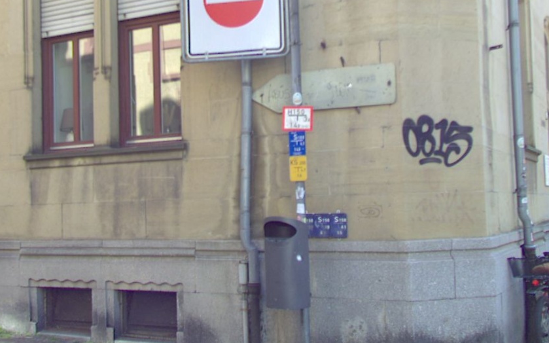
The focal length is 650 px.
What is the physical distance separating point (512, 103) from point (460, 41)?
4.96ft

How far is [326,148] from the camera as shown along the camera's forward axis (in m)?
5.55

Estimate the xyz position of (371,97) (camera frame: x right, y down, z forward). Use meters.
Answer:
(0.77, -0.58, 5.45)

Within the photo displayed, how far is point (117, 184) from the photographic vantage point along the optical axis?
245 inches

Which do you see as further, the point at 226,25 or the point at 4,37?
the point at 4,37

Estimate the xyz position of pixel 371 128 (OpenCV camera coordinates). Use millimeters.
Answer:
(769, -338, 5453)

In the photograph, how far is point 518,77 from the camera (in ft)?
22.2

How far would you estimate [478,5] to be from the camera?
18.6ft

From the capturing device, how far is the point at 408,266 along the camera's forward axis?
5275 mm

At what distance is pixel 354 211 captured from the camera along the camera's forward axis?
5.46 metres

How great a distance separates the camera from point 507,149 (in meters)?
6.39

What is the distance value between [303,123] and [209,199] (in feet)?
3.75

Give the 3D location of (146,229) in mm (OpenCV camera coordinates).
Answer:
(-1224, 539, 6108)

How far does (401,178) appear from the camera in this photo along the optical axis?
5.37 meters

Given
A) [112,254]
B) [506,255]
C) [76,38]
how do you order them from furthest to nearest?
[76,38] → [112,254] → [506,255]

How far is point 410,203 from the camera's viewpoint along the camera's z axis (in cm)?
536

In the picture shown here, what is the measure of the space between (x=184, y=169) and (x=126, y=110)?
3.33 ft

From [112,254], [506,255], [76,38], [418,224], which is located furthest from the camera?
[76,38]

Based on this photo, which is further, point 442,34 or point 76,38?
point 76,38

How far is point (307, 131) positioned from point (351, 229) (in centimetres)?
86

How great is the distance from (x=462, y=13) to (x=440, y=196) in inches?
58.8

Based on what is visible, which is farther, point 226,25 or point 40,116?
point 40,116

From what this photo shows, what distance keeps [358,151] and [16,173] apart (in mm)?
3617
